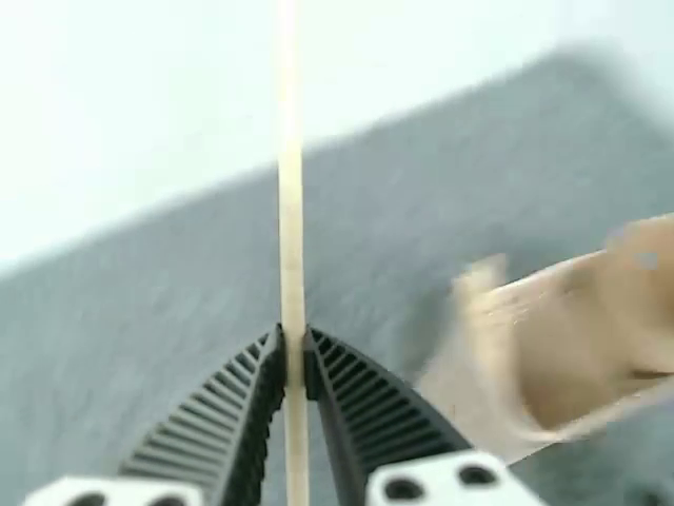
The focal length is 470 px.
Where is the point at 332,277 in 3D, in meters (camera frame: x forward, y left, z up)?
(0.380, 0.001, -0.015)

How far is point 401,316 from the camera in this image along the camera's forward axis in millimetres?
363

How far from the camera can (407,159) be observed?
0.438m

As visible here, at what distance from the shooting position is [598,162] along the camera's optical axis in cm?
44.1

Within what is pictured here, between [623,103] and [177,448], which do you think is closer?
[177,448]

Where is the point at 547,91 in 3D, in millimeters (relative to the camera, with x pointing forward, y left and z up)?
(481, -215, 169)

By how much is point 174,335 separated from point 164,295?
0.115 feet

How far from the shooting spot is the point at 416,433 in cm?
8.9

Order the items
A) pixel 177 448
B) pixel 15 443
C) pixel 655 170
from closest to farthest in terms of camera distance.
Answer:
pixel 177 448
pixel 15 443
pixel 655 170

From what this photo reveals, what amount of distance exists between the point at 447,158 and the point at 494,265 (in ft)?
0.373

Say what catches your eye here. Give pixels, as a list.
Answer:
- single wooden chopstick [286, 158]

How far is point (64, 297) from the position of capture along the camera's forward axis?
37.5cm

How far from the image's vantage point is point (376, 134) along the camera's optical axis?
453mm

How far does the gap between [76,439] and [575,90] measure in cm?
53.6

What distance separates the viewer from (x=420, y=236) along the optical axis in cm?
39.8

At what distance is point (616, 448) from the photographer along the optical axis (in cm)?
32.3

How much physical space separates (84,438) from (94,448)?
0.036 feet

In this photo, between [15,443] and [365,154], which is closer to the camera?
[15,443]
